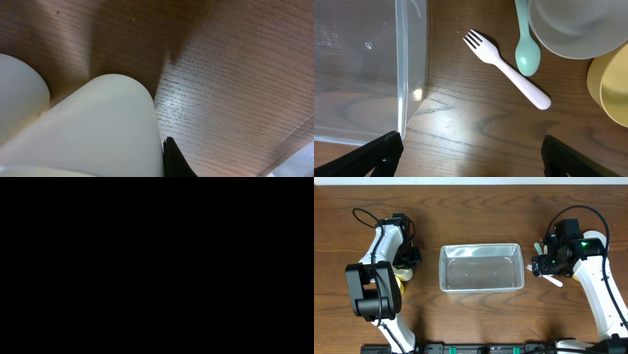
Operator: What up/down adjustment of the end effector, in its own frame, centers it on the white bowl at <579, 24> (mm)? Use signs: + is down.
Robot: -61
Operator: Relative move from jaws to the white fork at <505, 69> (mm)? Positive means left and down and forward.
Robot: [-50, -1, 145]
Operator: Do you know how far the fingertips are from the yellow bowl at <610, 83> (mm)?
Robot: 238
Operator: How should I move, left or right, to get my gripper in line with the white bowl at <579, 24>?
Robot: right
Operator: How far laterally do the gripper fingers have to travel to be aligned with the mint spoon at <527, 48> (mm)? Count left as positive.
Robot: -77
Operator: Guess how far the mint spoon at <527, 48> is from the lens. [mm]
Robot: 212
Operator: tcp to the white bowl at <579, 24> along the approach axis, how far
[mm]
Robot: 151
